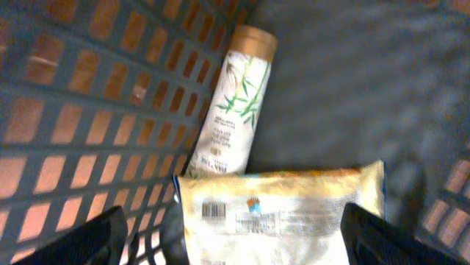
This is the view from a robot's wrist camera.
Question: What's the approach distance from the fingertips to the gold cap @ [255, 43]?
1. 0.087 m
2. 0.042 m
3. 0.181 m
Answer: 3. 0.181 m

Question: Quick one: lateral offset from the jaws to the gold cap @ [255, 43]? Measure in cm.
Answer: 2.0 cm to the right

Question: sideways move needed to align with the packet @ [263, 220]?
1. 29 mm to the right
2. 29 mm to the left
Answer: 1. 29 mm to the right

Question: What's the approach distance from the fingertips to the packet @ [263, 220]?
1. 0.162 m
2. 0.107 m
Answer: 2. 0.107 m

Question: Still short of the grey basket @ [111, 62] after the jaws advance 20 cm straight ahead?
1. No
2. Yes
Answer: 1. No

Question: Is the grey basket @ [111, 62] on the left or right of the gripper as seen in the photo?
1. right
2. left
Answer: 2. left

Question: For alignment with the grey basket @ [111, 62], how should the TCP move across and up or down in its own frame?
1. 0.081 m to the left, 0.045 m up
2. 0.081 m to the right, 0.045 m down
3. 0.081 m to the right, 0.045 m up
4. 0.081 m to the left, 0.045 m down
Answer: 1. 0.081 m to the left, 0.045 m up

